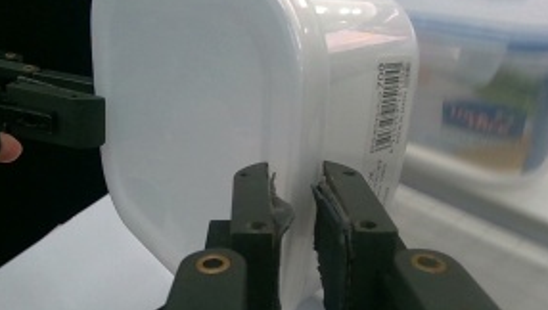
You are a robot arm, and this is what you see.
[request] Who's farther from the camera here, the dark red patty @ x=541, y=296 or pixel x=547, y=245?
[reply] dark red patty not found
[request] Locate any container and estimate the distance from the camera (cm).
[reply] x=207, y=88, 14.5 centimetres
